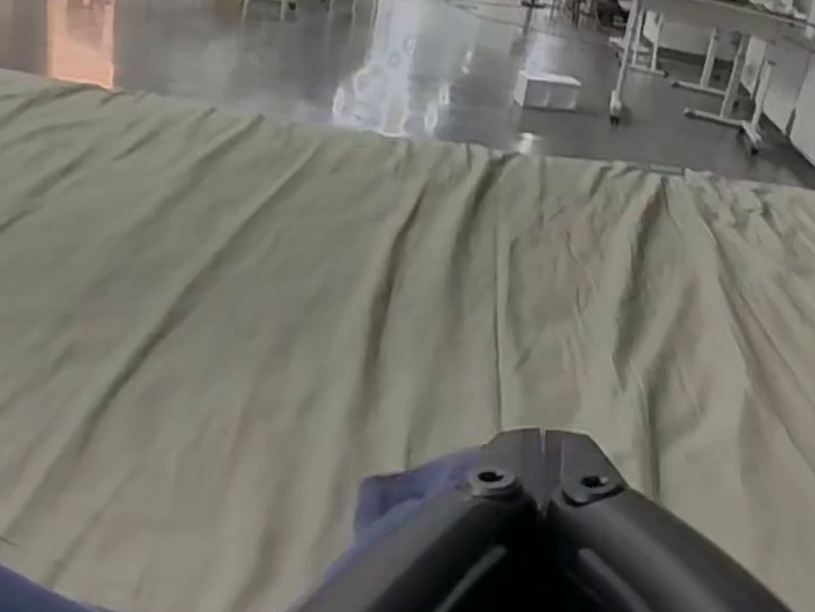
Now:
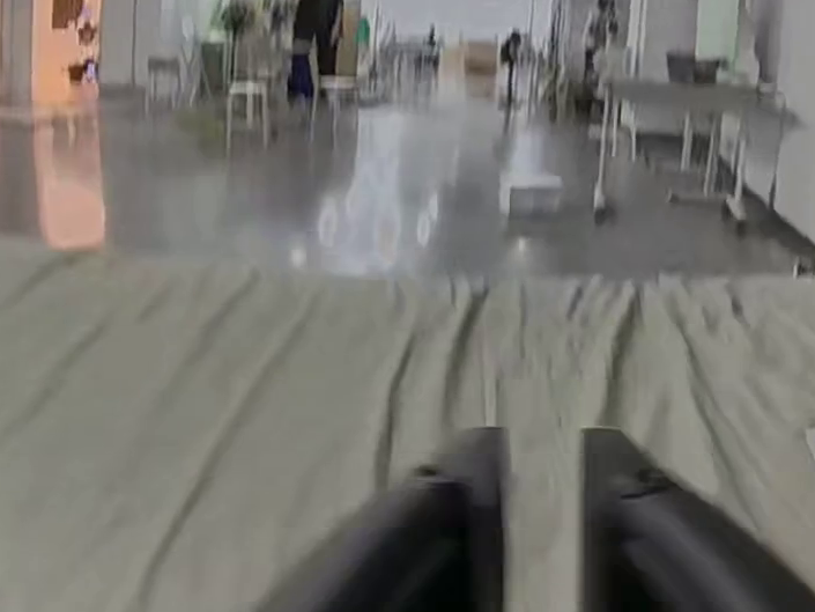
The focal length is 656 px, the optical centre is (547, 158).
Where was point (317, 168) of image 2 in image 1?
[332, 44]
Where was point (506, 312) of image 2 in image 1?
[525, 181]
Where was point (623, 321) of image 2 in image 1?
[649, 205]
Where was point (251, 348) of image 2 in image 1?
[245, 189]
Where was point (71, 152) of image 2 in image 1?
[84, 11]
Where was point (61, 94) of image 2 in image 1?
out of view
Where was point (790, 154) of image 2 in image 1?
[813, 88]
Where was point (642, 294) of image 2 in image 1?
[668, 183]
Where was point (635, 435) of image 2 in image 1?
[659, 322]
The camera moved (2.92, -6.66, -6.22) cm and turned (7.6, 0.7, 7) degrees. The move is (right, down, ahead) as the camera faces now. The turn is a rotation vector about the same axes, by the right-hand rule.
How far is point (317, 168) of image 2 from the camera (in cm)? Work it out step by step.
Same point in image 1: (332, 44)
Lens distortion: too large to triangulate
Estimated depth ≈ 409.2 cm
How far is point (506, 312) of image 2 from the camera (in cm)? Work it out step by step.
Same point in image 1: (525, 181)
Lens distortion: small
With the camera's turn undone = (525, 181) rotated by (-7.6, -0.7, -7) degrees = (525, 272)
Disparity in y = 272 - 312 = -40 px
Pixels from centre = 272 - 158 = 114 px
Depth = (focal length * move down - pixels from centre * move ahead) / disparity = (656 * (-6.66) - 114 * (-6.22)) / (-40) = (-4368.96 - (-709.08)) / (-40) = -3659.88 / (-40) = 91.5 cm
